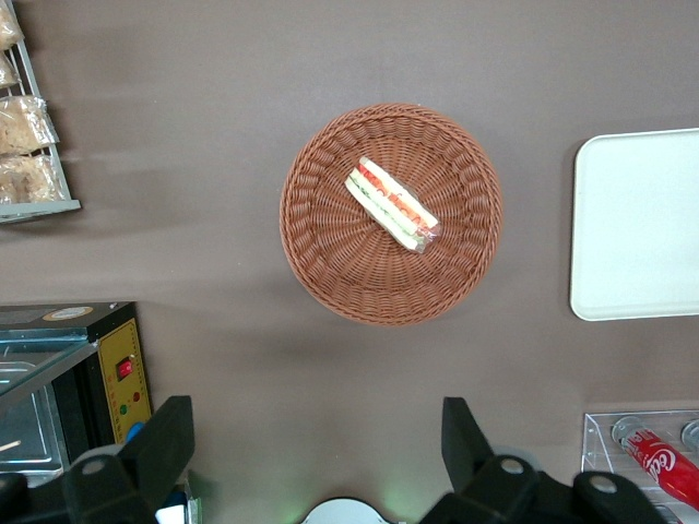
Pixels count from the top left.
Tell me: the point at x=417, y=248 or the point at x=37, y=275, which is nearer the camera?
the point at x=417, y=248
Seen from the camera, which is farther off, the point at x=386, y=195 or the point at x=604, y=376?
the point at x=604, y=376
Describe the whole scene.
A wrapped sandwich lies in a round wicker basket on a grey surface, with a pale rectangular tray to the right and a rack of wrapped food at the upper left. A black and yellow appliance sits at the lower left, and a red bottle lies in a clear container at the lower right. Black gripper parts reach in from the bottom edge.
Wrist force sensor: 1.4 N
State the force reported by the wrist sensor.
1.4 N
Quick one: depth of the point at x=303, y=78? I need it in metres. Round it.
approx. 0.58 meters
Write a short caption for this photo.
Robot gripper above a food-packing table
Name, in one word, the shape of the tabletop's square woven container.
Round
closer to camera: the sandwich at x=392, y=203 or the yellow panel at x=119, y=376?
the sandwich
